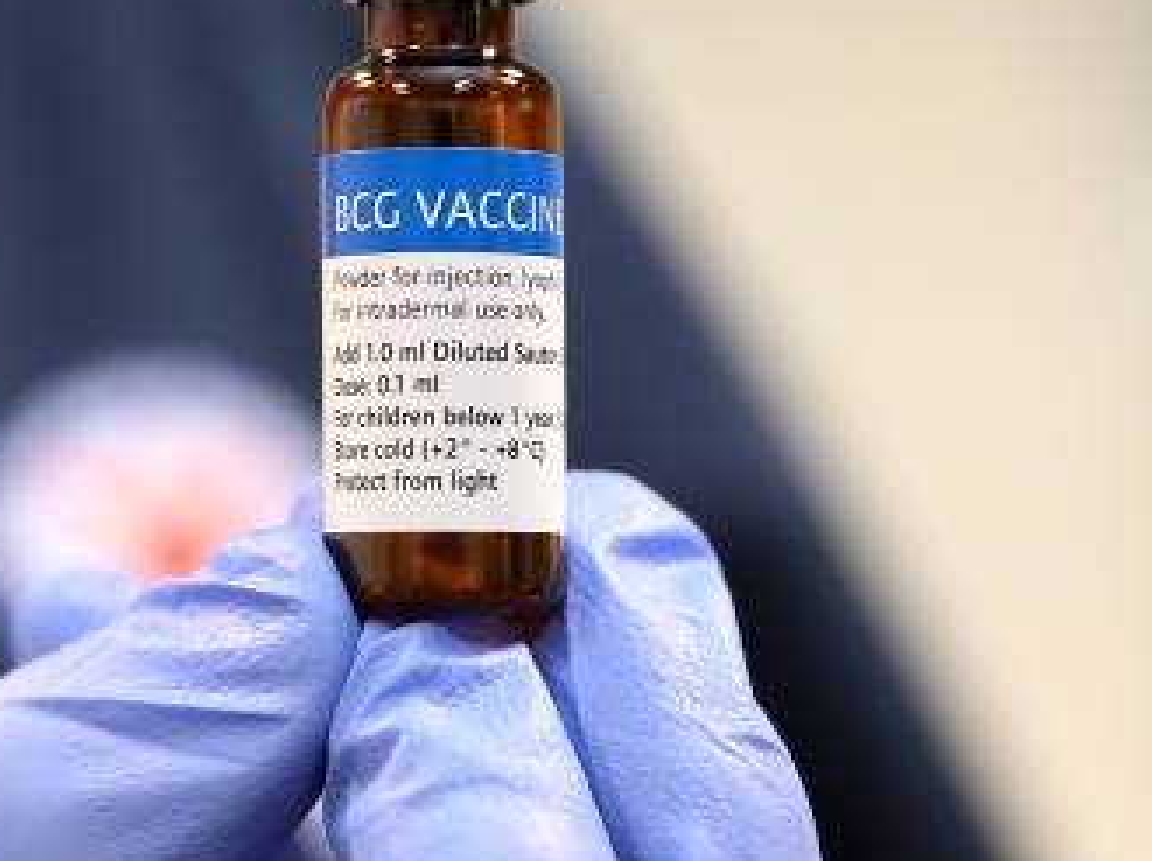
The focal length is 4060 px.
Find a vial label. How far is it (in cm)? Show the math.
Location: (442, 341)
Edge pixels: (439, 152), (446, 530)
Size in pixels = √((446 − 439)² + (530 − 152)²) = 378 px
Actual size ≈ 2.5 cm
Distance = focal length × actual size ÷ size in pixels = 4060 × 2.5 ÷ 378 = 26.9 cm
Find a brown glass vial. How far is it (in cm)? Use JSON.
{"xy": [442, 257], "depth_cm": 26.7}
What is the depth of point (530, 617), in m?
0.29
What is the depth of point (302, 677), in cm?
28.4
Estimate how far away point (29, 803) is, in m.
0.28
